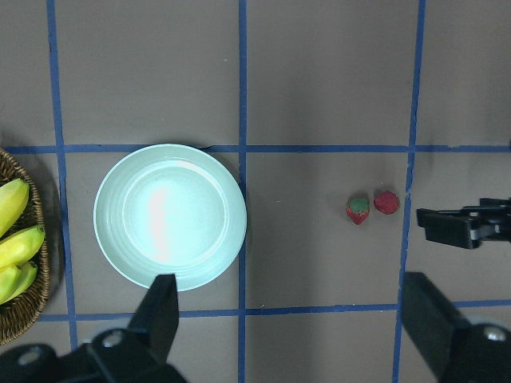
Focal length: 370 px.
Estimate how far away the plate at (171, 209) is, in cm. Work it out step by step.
Actual size ~ 19.6 cm
Edges: (94, 208), (246, 225)
Size in pixels = sqrt((246 - 94)**2 + (225 - 208)**2) = 153 px
Distance from the camera = focal length * actual size / size in pixels = 370 * 19.6 / 153 = 47.4 cm
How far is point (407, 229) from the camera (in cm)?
54.4
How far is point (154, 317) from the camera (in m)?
0.116
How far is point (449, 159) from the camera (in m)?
0.534
